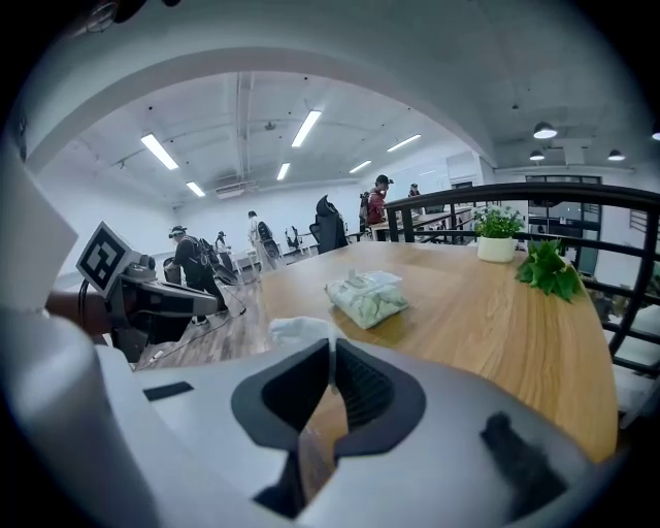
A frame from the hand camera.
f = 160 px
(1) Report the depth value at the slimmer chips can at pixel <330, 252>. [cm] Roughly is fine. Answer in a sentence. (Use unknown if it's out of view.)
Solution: unknown
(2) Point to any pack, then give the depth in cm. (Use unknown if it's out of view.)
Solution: <369, 293>, 28 cm
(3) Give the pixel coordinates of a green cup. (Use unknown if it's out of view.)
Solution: unknown
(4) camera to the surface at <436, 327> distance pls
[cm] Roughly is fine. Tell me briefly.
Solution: Roughly 23 cm.
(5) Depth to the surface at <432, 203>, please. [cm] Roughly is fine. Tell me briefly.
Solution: Maybe 79 cm.
